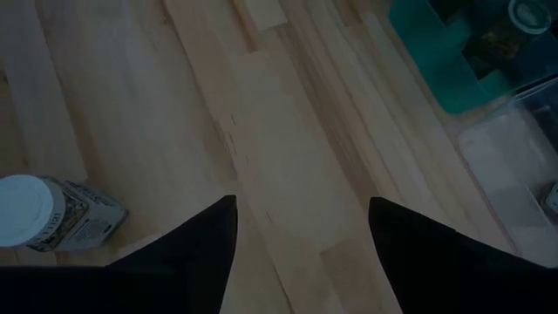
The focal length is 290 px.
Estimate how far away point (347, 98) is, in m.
0.346
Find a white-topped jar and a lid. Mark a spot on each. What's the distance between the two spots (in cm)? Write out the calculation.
White-topped jar: at (58, 216), depth ~ 18.4 cm
Lid: at (30, 199), depth ~ 17.7 cm
Gap across the image ~ 1.8 cm
Depth gap = 18.4 - 17.7 = 0.7 cm
Total distance = sqrt(gap across the image**2 + depth gap**2) = sqrt(1.8**2 + 0.7**2) = 1.9 cm
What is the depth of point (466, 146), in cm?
35.0
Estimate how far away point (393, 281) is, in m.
0.090
